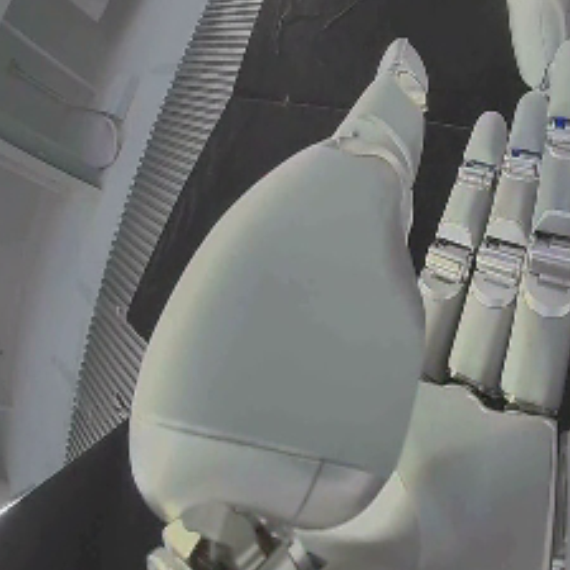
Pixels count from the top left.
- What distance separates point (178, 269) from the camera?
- around 112.8 centimeters
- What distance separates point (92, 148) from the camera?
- around 179.1 centimeters
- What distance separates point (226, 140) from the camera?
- around 117.5 centimeters
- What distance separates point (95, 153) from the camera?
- around 177.7 centimeters
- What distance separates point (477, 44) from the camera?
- around 65.9 centimeters
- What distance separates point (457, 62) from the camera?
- around 69.3 centimeters
